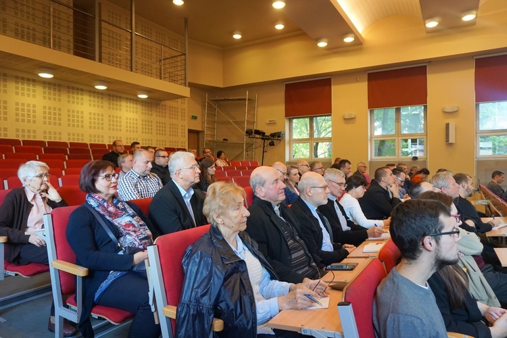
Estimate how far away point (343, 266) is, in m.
1.98
